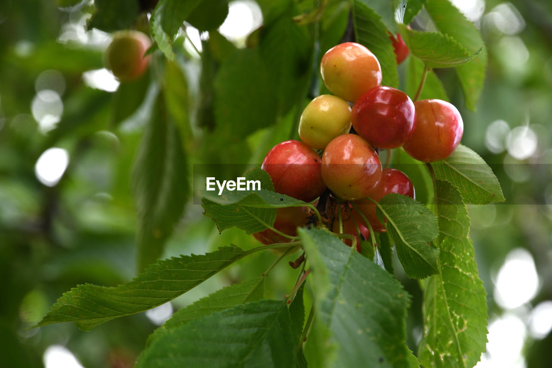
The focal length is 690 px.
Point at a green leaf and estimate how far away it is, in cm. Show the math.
Pixel: (139, 290)
Endpoints: (37, 325), (254, 250)
Apparent size = sqrt((254 - 37)**2 + (325 - 250)**2) = 230 px
Actual size ~ 7.6 cm
Depth = focal length * actual size / apparent size = 690 * 7.6 / 230 = 22.8 cm
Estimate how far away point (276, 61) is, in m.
0.317
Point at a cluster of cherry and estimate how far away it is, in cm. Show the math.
Pixel: (355, 146)
Endpoints: (264, 242), (403, 58)
Apparent size = sqrt((403 - 264)**2 + (242 - 58)**2) = 231 px
Actual size ~ 8.0 cm
Depth = focal length * actual size / apparent size = 690 * 8.0 / 231 = 23.9 cm
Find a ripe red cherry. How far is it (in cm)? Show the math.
Pixel: (350, 167)
Endpoints: (341, 135), (360, 198)
Apparent size = sqrt((360 - 341)**2 + (198 - 135)**2) = 66 px
Actual size ~ 2.2 cm
Depth = focal length * actual size / apparent size = 690 * 2.2 / 66 = 23.0 cm
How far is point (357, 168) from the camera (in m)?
0.223
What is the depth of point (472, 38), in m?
0.283
